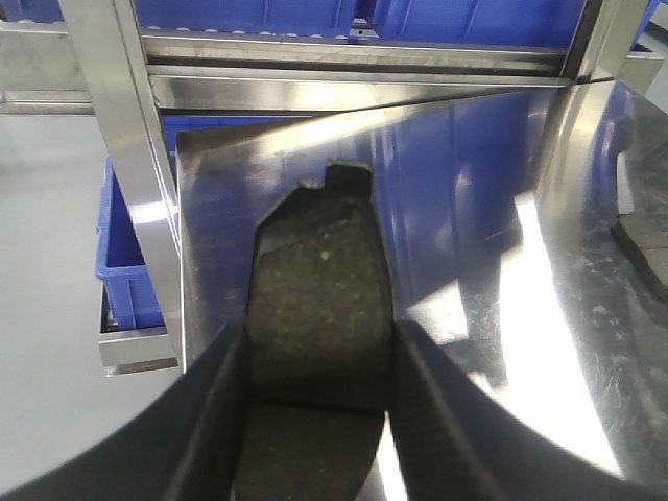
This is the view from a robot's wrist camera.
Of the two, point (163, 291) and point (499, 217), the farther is point (163, 291).
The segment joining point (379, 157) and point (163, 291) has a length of 0.399 m.
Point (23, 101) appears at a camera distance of 0.608 m.
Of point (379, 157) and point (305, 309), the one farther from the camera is point (379, 157).
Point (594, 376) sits 0.378 m from the camera.
